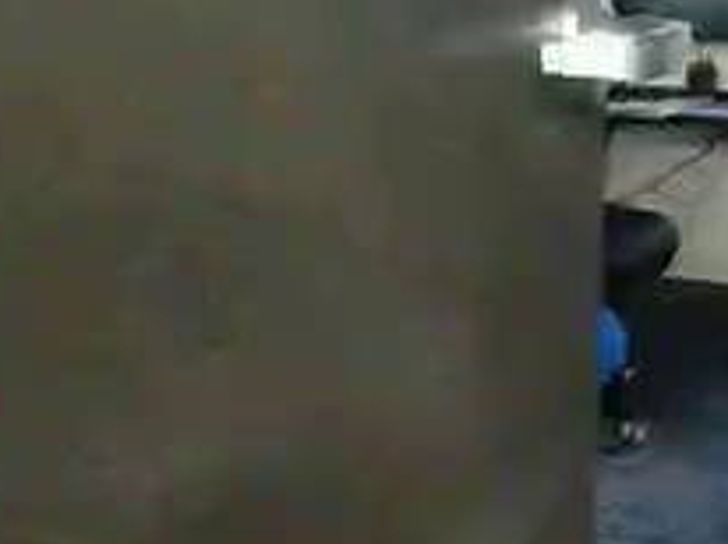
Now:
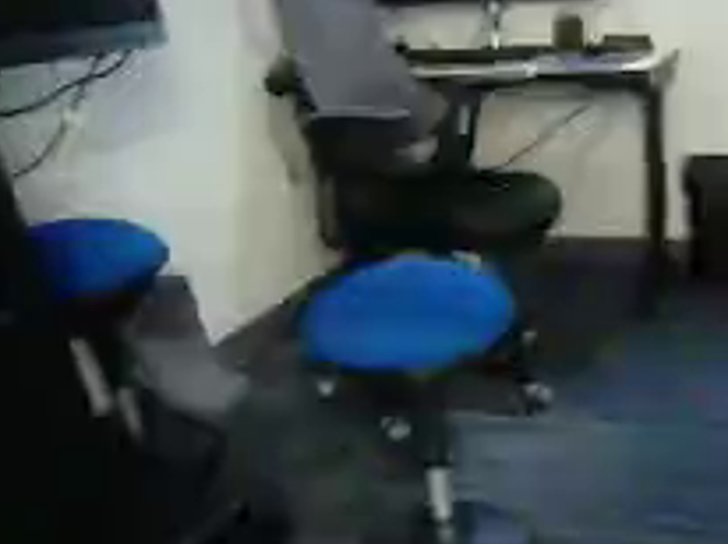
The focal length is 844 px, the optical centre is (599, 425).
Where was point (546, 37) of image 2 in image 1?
[678, 79]
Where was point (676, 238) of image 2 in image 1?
out of view
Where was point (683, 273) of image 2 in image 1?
out of view
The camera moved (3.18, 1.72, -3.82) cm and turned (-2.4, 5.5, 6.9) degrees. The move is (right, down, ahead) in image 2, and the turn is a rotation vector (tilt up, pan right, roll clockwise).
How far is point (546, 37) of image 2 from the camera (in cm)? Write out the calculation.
In image 1: (678, 79)
Lens distortion: small
Without the rotation = (678, 79) rotated by (2.4, -5.5, -6.9) degrees = (553, 36)
Shift in x = 553 - 546 = 7 px, too small to triangulate
Estimated depth ≈ 295.2 cm
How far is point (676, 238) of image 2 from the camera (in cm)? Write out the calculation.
In image 1: out of view, so can't triangulate
Estimated depth ≈ 320.3 cm
